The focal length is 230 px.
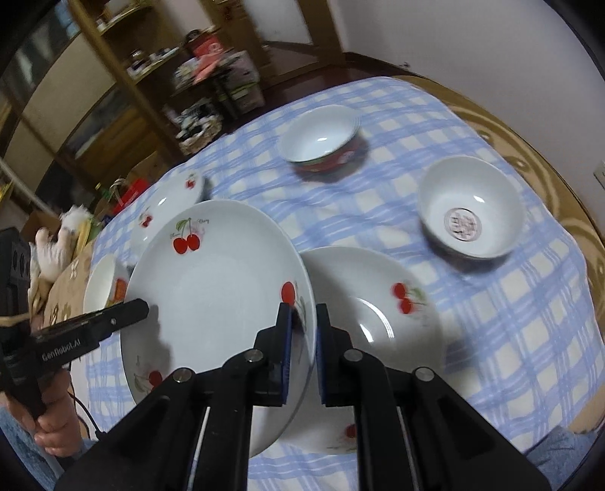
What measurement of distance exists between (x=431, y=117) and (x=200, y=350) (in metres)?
0.430

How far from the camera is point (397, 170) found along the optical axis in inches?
10.09

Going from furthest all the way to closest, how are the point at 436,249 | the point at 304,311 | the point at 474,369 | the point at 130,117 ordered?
1. the point at 130,117
2. the point at 436,249
3. the point at 474,369
4. the point at 304,311

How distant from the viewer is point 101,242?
0.451m

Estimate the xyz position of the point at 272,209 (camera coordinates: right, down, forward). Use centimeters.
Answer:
(-3.6, -5.0, 28.0)

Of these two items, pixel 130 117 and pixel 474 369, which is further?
pixel 130 117

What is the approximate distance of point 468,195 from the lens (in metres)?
0.201

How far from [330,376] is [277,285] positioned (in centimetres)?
7.5

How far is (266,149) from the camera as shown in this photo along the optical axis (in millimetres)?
366

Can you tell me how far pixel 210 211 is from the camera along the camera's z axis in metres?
0.166

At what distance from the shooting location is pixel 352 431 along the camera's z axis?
0.485 feet

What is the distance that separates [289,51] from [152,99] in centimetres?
120.1

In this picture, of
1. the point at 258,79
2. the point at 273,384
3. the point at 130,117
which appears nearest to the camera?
the point at 273,384

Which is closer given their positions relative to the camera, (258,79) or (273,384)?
(273,384)

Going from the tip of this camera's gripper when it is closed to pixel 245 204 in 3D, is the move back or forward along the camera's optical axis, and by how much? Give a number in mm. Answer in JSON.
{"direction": "forward", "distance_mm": 20}

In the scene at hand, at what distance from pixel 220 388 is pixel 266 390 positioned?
0.016 metres

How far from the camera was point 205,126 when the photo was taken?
110.5 cm

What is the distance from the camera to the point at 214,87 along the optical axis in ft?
3.990

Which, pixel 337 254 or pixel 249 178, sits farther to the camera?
pixel 249 178

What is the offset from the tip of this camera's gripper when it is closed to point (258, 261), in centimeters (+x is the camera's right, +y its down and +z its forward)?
(-3.0, -2.9, 2.3)

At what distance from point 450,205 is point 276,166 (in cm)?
24.5

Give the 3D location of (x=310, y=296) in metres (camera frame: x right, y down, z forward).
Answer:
(0.004, 0.022, 0.109)

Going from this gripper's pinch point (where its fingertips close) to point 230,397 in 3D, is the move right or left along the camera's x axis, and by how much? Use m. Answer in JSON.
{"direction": "left", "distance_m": 0.023}

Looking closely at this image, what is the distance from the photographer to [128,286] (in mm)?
169

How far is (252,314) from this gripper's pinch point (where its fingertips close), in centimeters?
4.0

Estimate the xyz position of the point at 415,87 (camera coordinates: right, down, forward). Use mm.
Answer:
(236, -339, 354)

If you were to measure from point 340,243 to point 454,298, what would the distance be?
0.406 feet
